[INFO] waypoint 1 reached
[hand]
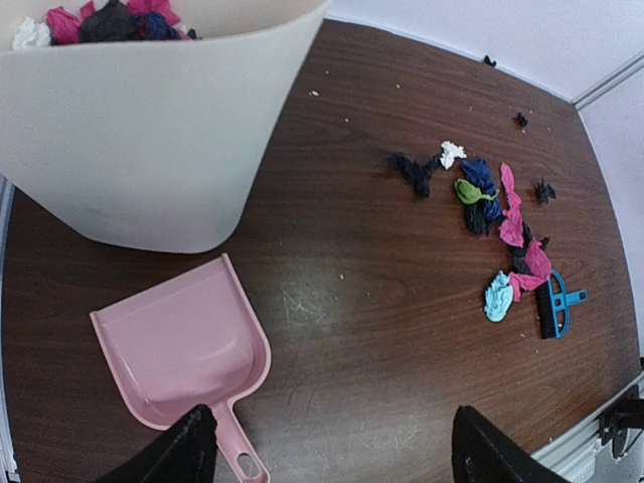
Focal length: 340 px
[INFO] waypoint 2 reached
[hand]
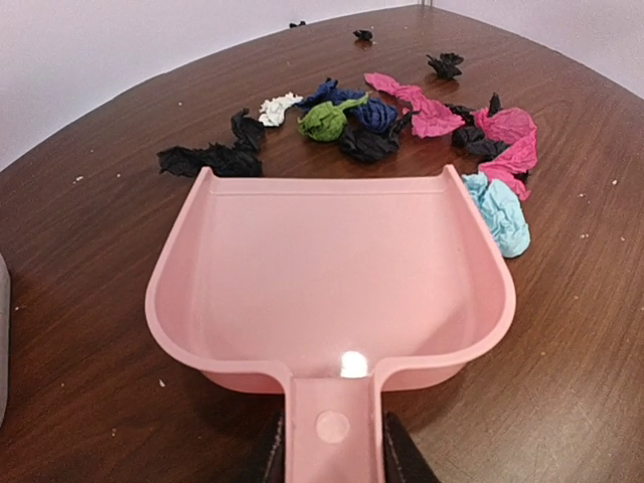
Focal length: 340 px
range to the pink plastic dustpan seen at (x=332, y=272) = 0.155 m
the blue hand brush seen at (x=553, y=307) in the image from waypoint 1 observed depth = 0.441 m
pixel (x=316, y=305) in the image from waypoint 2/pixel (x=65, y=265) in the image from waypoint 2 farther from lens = pixel (x=65, y=265) in the image from waypoint 2
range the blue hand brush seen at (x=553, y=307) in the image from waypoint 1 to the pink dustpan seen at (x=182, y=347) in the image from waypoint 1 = 0.505 m
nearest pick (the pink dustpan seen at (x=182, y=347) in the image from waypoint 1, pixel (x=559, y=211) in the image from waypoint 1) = the pink dustpan seen at (x=182, y=347) in the image from waypoint 1
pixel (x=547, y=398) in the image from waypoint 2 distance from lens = 0.136 m
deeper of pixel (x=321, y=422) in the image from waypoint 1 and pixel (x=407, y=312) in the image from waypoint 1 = pixel (x=407, y=312) in the image from waypoint 1
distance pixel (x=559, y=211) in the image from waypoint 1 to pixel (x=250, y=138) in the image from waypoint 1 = 0.597 m
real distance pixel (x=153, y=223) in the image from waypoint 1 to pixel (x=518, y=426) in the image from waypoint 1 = 0.492 m
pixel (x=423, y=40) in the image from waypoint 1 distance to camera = 0.529 m
